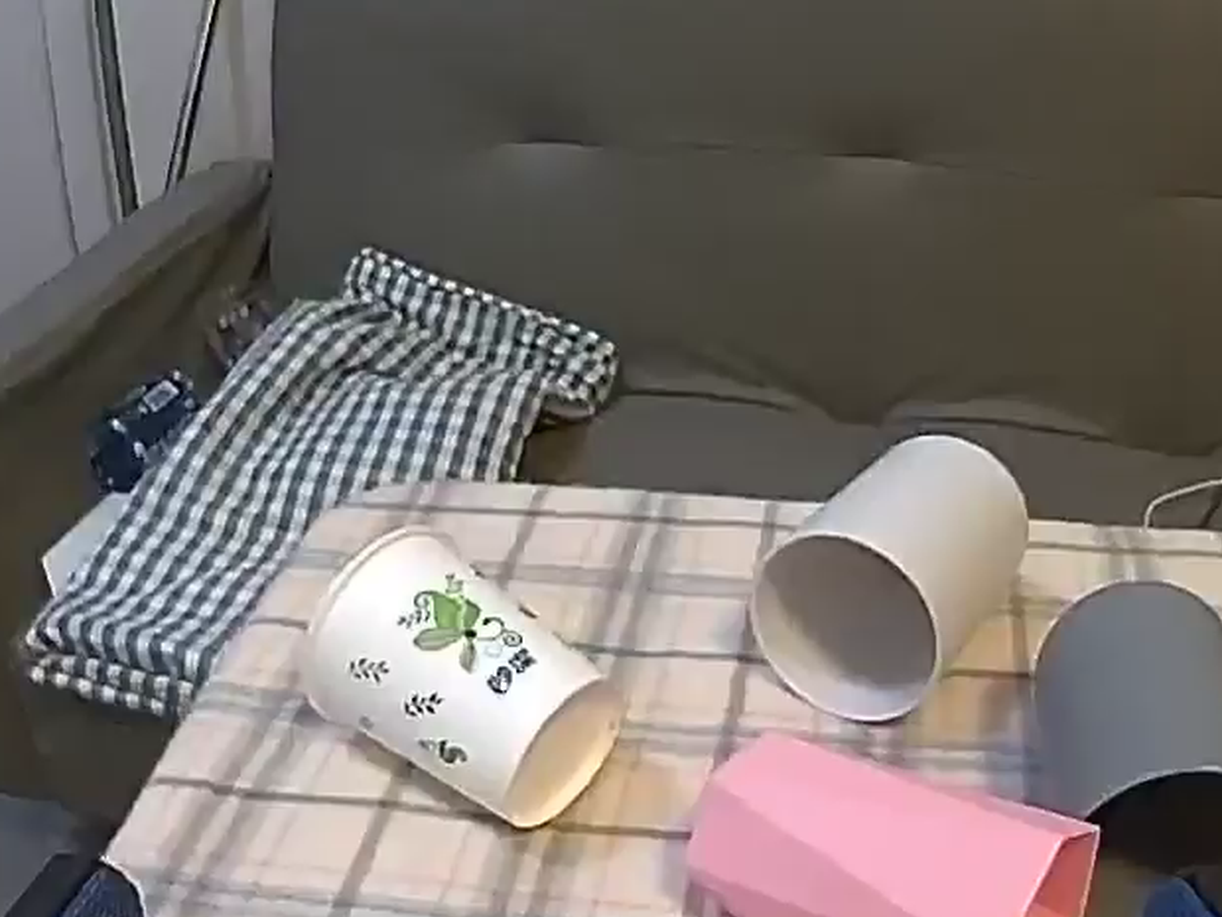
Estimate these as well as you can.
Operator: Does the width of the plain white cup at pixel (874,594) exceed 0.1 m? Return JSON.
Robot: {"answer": false}
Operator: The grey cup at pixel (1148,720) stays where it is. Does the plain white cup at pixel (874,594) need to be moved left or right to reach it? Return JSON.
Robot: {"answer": "right"}
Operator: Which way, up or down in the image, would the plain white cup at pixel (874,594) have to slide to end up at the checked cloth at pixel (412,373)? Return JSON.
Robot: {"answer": "up"}
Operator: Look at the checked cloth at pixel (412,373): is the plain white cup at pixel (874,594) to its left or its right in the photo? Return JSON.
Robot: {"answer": "right"}
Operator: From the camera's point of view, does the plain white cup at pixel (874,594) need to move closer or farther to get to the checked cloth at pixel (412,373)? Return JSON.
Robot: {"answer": "farther"}
